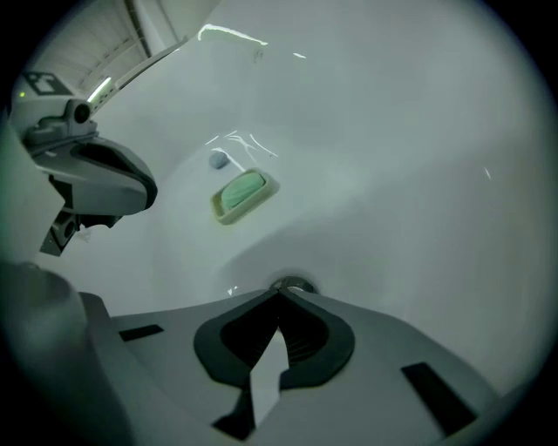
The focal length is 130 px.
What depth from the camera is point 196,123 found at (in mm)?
438

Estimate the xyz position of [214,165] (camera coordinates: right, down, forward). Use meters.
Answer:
(-0.188, -0.162, 0.341)

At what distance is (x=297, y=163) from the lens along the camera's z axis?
0.259m

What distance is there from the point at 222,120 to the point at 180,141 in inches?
10.35

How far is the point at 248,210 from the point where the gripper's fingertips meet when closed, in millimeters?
159

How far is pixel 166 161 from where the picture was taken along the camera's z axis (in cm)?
47.7

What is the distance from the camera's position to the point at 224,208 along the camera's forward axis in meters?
0.238

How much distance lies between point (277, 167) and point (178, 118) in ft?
1.945

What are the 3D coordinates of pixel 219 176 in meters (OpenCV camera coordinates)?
(-0.157, -0.119, 0.317)

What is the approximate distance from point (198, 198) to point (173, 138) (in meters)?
0.454

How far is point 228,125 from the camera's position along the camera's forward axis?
0.392m

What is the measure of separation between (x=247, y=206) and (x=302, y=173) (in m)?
0.122

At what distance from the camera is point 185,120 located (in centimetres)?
43.2

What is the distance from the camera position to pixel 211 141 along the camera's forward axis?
1.446 ft

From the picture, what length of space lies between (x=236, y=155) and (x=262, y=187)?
0.614ft

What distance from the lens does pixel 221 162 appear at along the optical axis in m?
0.337

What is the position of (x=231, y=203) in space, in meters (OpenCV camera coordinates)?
(-0.087, -0.034, 0.229)

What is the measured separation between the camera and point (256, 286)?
182mm

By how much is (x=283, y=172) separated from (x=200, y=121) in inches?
19.74
